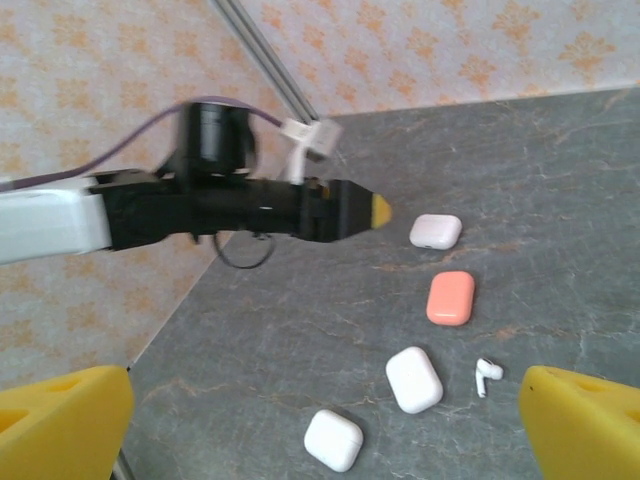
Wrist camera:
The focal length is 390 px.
With the gripper at the image centre, which of its sides is more likely to bump the white earbud at (485, 369), right or left?
right
If the photo were mistakenly rotated 180 degrees and then flipped left-to-right, which side of centre would the white charging case at (436, 232) be on, right or left?
right
